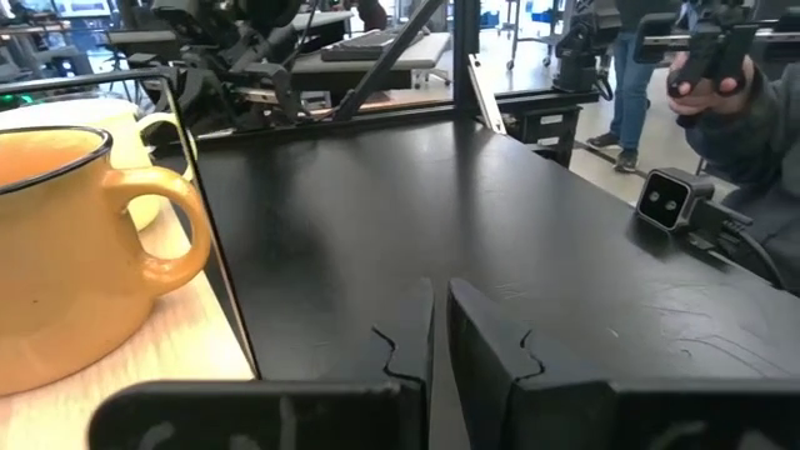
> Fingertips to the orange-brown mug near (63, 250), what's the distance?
Roughly 17.1 centimetres.
